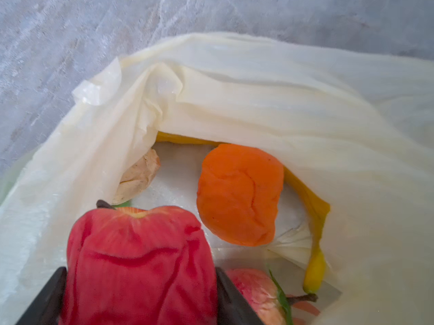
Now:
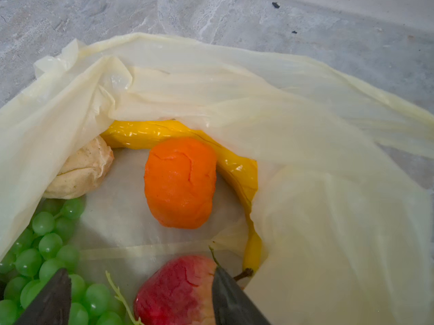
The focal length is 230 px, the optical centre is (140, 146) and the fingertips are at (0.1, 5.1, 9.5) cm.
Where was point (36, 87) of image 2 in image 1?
[76, 114]
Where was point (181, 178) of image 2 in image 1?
[242, 203]
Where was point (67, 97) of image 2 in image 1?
[113, 127]
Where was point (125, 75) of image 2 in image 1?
[172, 80]
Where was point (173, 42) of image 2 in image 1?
[238, 43]
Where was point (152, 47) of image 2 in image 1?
[209, 48]
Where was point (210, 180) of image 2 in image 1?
[276, 204]
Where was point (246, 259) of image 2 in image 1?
[307, 275]
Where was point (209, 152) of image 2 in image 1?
[276, 170]
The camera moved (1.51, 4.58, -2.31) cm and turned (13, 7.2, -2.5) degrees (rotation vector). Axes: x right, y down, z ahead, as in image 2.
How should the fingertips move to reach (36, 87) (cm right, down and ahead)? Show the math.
Match in image 1: (76, 114)
Lens distortion: small
Corrected for the turn = (76, 114) rotated by (-13, -7.2, 2.5) degrees = (44, 163)
Shift in y = 163 - 87 = 76 px
Pixels from centre = 163 - 146 = 17 px
Depth = (focal length * move down - pixels from centre * move ahead) / shift = (230 * 4.58 - 17 * (-2.31)) / 76 = (1053.4 - (-39.27)) / 76 = 1092.67 / 76 = 14.4 cm
Right of the camera ~ -6.5 cm
Down from the camera ~ -3.4 cm
From the fingertips = (right, down, depth) - fingertips = (-6.5, -3.4, 14.4) - (0.1, 5.1, 9.5) = (-6.6, -8.5, 4.9) cm
Between the fingers? no
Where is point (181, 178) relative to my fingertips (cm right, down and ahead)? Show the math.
Match in image 1: (242, 203)
Lens distortion: small
Corrected for the turn = (242, 203) rotated by (-13, -7.2, 2.5) degrees = (212, 263)
Shift in y = 263 - 178 = 85 px
Pixels from centre = 263 - 146 = 117 px
Depth = (focal length * move down - pixels from centre * move ahead) / shift = (230 * 4.58 - 117 * (-2.31)) / 85 = (1053.4 - (-270.27)) / 85 = 1323.67 / 85 = 15.6 cm
Right of the camera ~ 2.7 cm
Down from the camera ~ 2.0 cm
From the fingertips = (right, down, depth) - fingertips = (2.7, 2.0, 15.6) - (0.1, 5.1, 9.5) = (2.6, -3.1, 6.1) cm
Between the fingers? no
